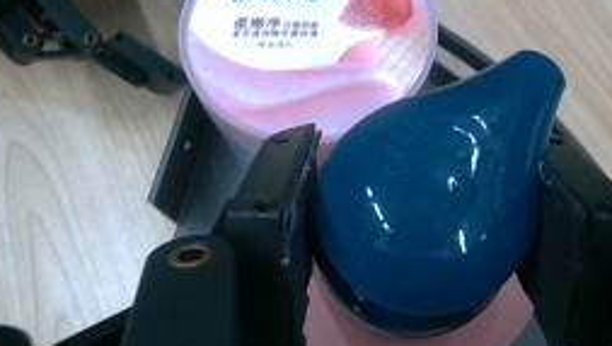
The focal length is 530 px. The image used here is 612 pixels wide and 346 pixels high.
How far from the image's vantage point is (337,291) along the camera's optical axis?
3.73 inches

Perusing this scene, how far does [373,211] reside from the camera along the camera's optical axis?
8.6cm

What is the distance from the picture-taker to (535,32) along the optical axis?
270 mm

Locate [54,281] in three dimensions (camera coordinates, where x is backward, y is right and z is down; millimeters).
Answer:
(-243, -108, 47)

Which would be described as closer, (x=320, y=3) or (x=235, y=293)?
(x=235, y=293)

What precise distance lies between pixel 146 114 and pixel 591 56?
0.23 metres

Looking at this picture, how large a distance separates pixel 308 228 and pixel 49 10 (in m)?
0.18

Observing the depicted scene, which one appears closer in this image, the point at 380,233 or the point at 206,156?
the point at 380,233

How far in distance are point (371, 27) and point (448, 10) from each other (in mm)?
106

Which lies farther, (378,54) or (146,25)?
(146,25)

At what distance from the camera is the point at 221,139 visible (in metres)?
0.26

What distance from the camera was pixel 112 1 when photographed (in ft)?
0.96

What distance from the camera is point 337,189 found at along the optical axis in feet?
0.30

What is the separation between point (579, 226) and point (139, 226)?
211mm

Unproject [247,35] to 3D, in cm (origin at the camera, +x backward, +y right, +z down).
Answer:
(-19.5, -2.1, -5.1)

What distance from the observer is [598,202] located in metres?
0.07

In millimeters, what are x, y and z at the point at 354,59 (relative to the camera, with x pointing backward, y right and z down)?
(-189, 18, -41)

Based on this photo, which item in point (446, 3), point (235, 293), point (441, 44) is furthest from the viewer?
point (446, 3)

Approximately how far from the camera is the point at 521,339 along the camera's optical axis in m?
0.22

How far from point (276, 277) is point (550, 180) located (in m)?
0.05

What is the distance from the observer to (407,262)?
82mm

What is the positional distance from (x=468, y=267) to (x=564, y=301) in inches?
0.59

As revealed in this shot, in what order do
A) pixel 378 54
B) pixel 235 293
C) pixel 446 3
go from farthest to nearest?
pixel 446 3 → pixel 378 54 → pixel 235 293
